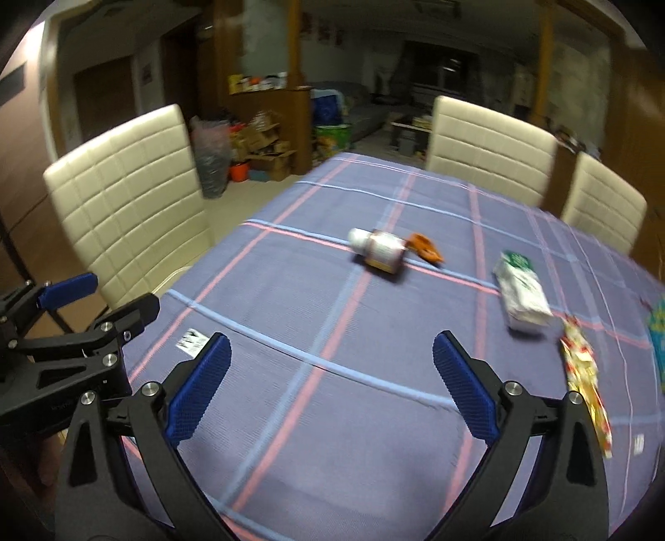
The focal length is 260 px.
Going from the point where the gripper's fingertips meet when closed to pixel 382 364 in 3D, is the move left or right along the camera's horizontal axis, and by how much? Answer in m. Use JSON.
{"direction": "right", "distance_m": 0.045}

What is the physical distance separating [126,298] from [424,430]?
2.273 feet

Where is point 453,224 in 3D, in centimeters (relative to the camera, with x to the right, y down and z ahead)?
(20.9, -7.2, 40.2)

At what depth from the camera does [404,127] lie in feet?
9.412

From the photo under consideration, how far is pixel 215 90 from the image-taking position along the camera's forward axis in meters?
2.000

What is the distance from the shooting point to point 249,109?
209.9cm

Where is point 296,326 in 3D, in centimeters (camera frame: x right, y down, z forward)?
(-3.5, 6.0, 25.2)

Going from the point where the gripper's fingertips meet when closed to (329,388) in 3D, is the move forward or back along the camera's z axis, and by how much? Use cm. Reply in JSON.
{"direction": "forward", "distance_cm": 7.6}

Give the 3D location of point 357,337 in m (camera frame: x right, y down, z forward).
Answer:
(0.025, 0.069, 0.245)

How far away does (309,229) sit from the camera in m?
0.376

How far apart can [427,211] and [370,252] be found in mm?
201

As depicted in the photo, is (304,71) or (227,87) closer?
(227,87)

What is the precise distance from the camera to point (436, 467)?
14.7 cm

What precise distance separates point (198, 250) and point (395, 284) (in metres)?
0.633

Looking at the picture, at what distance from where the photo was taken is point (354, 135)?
3.131 m

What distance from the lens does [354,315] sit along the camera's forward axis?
264 mm

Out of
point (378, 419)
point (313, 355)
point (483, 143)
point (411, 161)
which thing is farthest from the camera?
point (411, 161)

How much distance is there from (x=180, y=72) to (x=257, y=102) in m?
1.495

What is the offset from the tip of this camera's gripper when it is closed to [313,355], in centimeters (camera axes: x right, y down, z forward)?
(-1.8, 4.5, 9.9)

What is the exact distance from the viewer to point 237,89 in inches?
81.51

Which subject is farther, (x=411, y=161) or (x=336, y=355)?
(x=411, y=161)

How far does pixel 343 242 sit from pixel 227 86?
2707 millimetres

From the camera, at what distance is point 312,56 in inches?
116.47

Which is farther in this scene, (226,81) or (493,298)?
(226,81)

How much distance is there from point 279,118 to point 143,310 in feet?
8.029

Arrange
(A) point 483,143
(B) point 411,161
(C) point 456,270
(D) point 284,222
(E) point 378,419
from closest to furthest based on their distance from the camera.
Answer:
(E) point 378,419
(C) point 456,270
(D) point 284,222
(A) point 483,143
(B) point 411,161

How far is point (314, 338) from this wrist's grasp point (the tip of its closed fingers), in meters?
0.120
